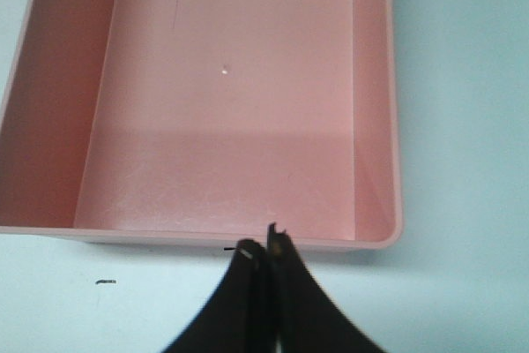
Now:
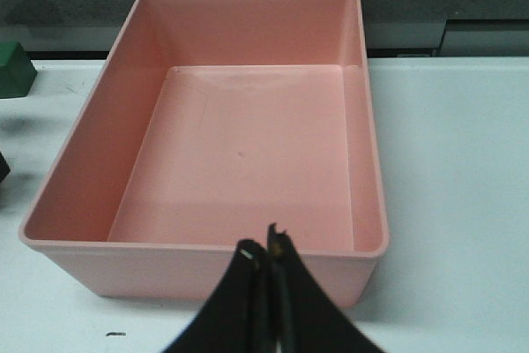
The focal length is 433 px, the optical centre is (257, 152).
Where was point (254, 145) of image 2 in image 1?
[242, 53]
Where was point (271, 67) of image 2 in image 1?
out of view
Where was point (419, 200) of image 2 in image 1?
[431, 125]
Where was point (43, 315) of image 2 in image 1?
[26, 263]
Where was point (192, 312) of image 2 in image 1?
[184, 258]
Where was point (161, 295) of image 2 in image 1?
[149, 244]
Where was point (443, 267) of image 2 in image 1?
[450, 205]
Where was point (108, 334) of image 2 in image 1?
[97, 282]
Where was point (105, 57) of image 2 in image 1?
out of view
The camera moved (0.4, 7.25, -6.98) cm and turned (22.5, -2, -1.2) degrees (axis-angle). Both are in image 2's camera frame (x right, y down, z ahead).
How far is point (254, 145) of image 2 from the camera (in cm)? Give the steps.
Same point in image 1: (242, 53)
Lens distortion: small
Corrected for the turn = (242, 53) rotated by (-22.5, 2, 1.2) degrees = (258, 225)
Disparity in y = 225 - 145 = 80 px
Pixels from centre = 225 - 152 = 73 px
Depth = (focal length * move down - pixels from centre * move ahead) / disparity = (433 * 7.25 - 73 * (-6.98)) / 80 = (3139.25 - (-509.54)) / 80 = 3648.79 / 80 = 45.6 cm
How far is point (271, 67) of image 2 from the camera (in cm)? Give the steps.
Same point in image 1: out of view, so can't triangulate
Depth by eye ~ 53.5 cm
